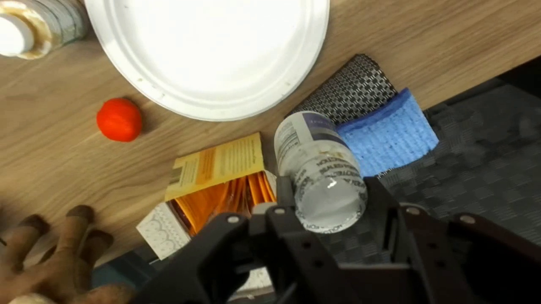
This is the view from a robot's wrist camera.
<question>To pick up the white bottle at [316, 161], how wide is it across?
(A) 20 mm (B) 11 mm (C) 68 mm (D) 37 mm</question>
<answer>D</answer>
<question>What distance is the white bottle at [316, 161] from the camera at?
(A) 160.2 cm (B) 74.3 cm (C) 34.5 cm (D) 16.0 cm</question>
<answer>D</answer>
